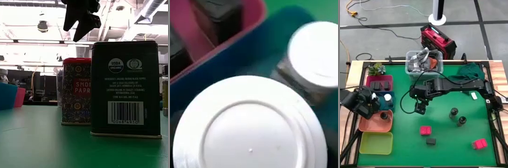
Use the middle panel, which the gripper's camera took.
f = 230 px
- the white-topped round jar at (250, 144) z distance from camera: 66 millimetres.
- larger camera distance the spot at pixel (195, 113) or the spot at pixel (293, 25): The spot at pixel (293, 25).
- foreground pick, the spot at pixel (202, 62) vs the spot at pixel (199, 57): The spot at pixel (202, 62).
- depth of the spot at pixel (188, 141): 65 millimetres.
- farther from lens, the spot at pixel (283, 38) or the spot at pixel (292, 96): The spot at pixel (283, 38).
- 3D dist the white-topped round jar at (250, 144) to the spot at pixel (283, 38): 194 millimetres.
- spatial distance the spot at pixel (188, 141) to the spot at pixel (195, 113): 9 millimetres.
